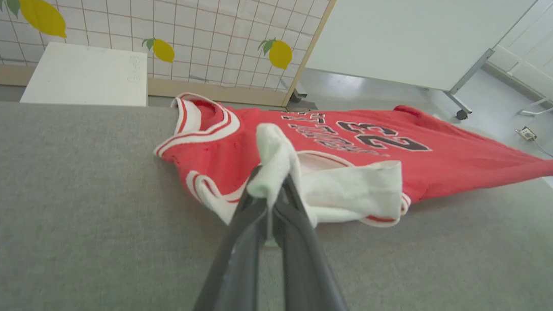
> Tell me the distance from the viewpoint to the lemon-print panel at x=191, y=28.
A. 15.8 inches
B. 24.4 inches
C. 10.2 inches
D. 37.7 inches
B
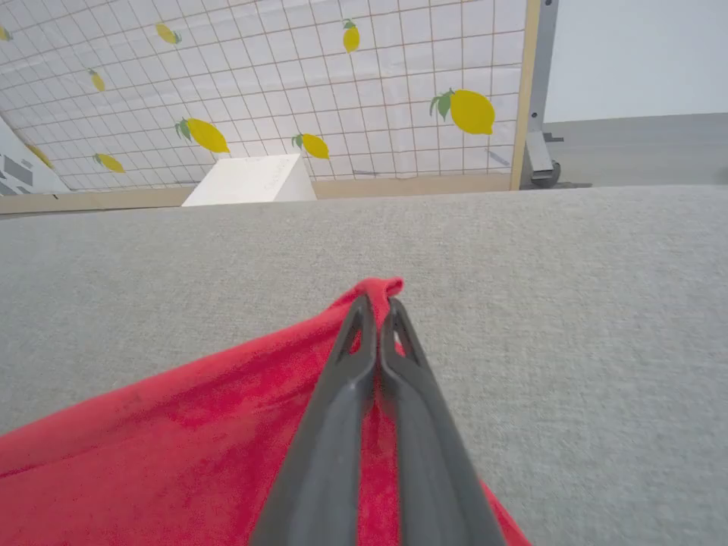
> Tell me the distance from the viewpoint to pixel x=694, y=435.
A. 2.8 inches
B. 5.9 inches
B
